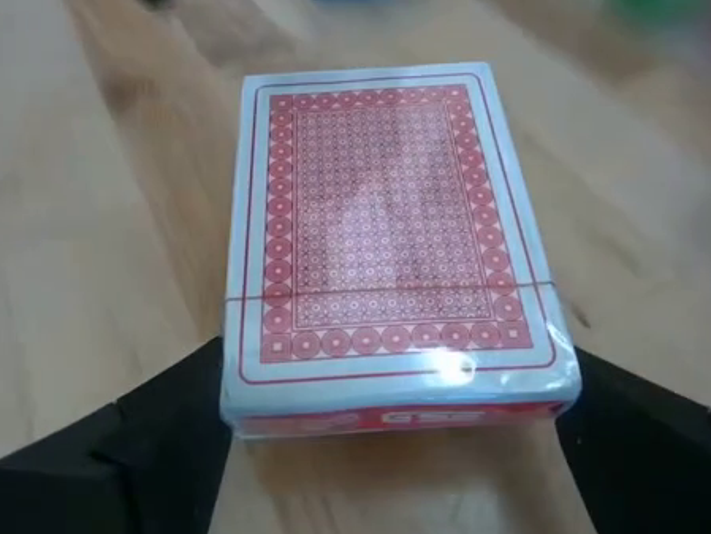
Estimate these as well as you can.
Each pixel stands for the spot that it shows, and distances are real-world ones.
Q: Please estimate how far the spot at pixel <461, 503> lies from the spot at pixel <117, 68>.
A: 19 cm
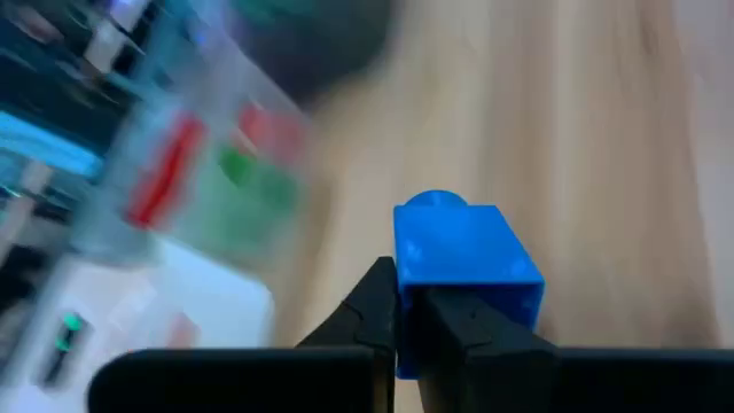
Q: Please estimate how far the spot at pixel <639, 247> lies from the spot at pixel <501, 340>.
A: 9 cm
